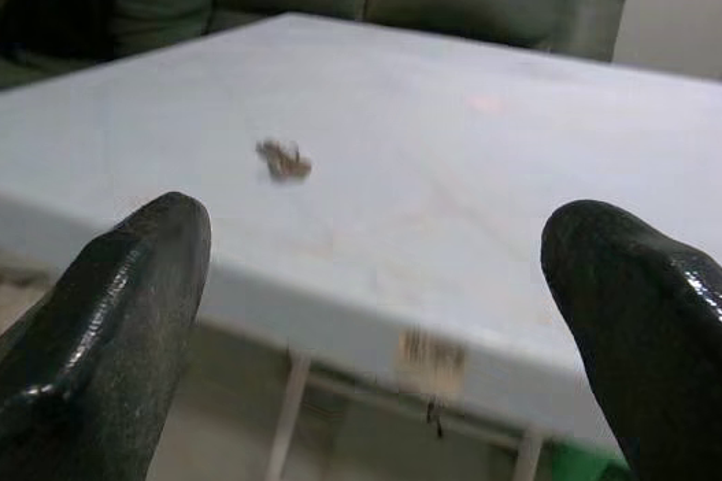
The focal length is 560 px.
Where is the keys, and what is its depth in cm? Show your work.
Position in the image: (282, 158)
Edges: (263, 160), (310, 160)
Size in the image = 310 - 263 = 47 px
True size ≈ 3.3 cm
Depth = focal length · true size / size in the image = 560 · 3.3 / 47 = 39.3 cm
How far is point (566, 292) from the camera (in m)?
0.10
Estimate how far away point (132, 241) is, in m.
0.07
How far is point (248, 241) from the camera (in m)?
0.30
